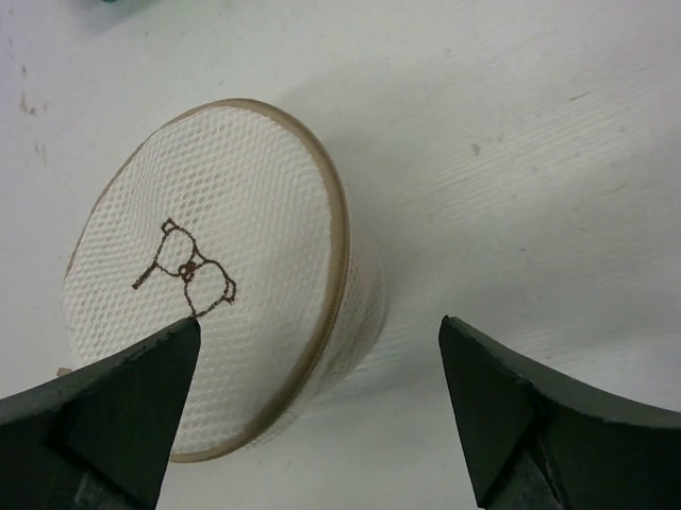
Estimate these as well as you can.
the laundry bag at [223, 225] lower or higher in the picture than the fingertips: higher
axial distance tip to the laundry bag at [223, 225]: 50 mm
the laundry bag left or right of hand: left
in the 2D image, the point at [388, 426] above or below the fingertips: below
